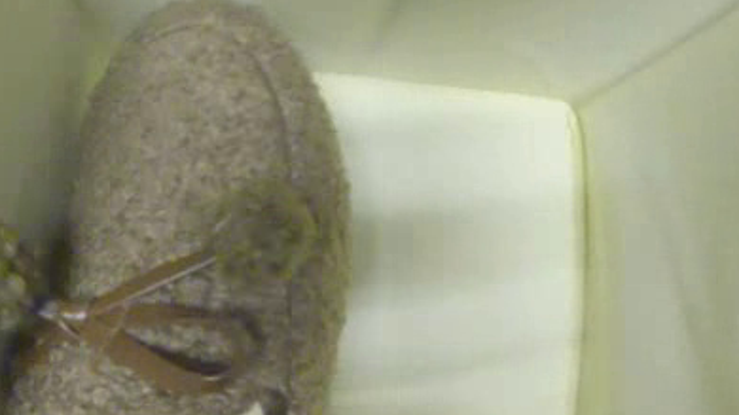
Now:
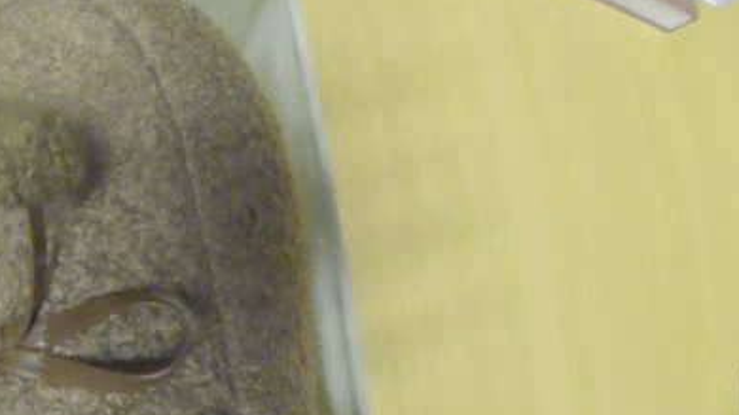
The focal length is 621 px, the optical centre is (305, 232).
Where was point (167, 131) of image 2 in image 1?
moved
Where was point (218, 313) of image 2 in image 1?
moved
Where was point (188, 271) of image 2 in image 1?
moved
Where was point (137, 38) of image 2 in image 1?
moved
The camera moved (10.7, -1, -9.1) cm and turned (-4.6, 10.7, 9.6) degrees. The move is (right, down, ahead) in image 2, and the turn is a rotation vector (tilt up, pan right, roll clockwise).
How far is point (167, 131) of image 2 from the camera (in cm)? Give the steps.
In image 1: it moved, so can't triangulate
Depth by eye ≈ 10.7 cm
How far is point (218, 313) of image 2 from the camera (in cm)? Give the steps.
In image 1: it moved, so can't triangulate
Depth by eye ≈ 10.7 cm
